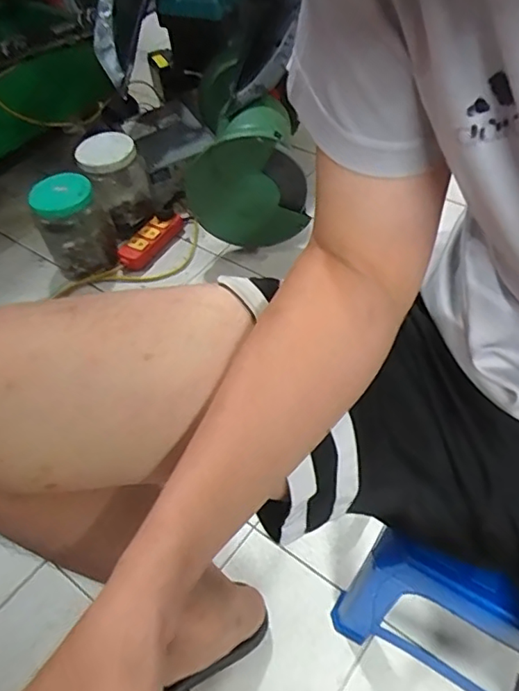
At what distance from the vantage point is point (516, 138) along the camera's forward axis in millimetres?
228

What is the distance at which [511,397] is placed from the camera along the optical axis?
0.340m

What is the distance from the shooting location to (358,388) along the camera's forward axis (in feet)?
1.153

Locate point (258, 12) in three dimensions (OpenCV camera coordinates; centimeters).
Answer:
(-0.3, -66.0, 110.7)

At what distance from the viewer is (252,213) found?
1052mm

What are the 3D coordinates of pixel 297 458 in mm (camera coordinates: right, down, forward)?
(23, 68, 335)

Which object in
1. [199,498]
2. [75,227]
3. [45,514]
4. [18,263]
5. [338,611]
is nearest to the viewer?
[199,498]

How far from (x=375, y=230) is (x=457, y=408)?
0.505 feet

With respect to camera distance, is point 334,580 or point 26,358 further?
point 334,580

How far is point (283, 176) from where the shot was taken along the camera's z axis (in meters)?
0.962

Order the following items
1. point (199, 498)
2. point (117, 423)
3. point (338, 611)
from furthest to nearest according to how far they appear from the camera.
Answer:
point (338, 611) > point (117, 423) > point (199, 498)

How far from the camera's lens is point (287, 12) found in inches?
46.72

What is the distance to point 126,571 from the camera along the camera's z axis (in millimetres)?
269

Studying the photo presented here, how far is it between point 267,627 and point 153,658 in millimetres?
464

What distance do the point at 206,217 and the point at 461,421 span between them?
0.713 metres

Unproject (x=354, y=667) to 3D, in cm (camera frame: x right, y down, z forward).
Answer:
(11.1, 37.5, 64.3)

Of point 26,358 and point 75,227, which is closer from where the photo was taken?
point 26,358

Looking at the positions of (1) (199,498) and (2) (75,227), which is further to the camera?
(2) (75,227)

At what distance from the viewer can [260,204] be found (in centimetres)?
104.2

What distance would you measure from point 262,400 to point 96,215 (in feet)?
2.758

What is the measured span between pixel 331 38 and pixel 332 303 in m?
0.142

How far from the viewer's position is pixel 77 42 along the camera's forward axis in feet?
3.706

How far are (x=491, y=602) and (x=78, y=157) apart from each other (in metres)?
0.924
